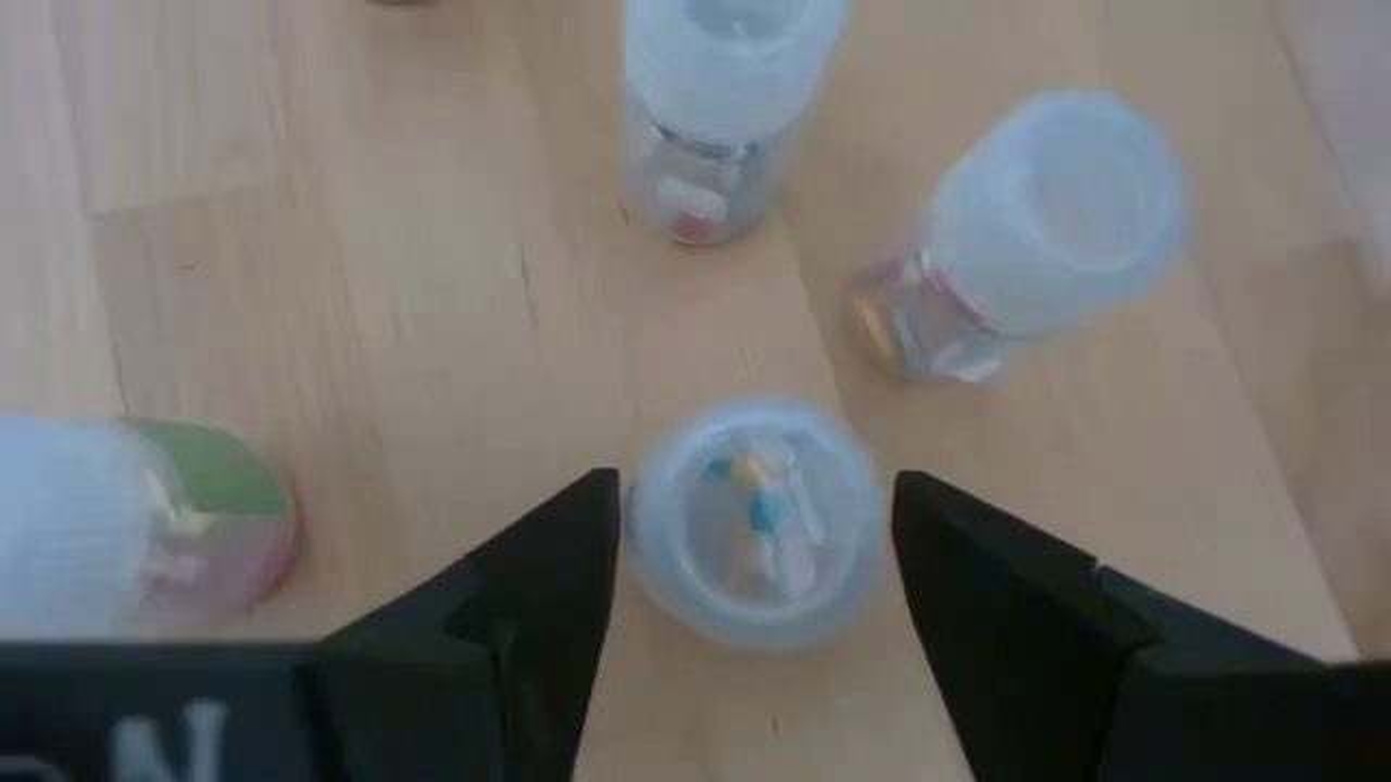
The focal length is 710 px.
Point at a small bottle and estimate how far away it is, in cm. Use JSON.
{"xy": [727, 57], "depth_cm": 9.4}
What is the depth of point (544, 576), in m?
0.072
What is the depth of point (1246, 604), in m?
0.149
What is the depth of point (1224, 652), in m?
0.058
